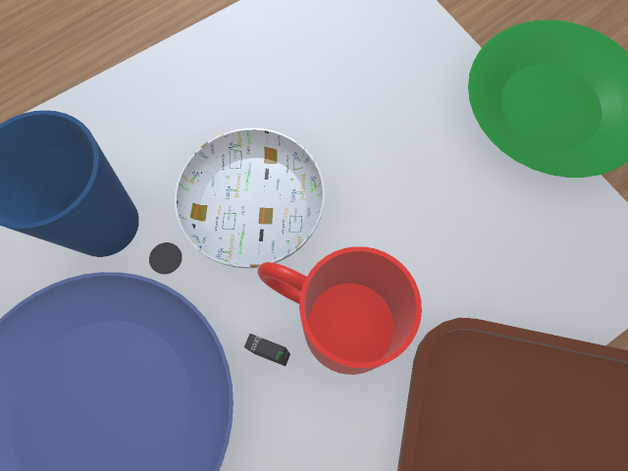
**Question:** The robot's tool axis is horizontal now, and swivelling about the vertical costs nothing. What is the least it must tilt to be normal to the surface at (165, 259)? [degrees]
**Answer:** 90

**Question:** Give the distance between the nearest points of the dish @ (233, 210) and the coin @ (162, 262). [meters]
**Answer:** 0.018

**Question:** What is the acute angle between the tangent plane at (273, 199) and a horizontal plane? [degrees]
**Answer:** 0

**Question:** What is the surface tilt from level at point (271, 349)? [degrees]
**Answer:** 0

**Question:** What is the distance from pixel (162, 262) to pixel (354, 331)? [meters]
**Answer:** 0.159

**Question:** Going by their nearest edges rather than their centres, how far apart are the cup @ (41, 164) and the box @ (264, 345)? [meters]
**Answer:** 0.126

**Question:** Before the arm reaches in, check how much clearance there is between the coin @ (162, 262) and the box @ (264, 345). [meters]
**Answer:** 0.088

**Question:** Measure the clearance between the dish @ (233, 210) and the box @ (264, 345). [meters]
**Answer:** 0.052

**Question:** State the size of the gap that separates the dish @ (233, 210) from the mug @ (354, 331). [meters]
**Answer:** 0.011

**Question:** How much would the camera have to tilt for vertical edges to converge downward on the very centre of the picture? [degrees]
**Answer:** 18

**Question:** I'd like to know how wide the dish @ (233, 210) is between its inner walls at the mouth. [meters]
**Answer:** 0.112

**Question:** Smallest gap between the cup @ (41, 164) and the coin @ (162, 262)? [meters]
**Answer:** 0.019

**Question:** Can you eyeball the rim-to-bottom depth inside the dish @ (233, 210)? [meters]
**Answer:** 0.023

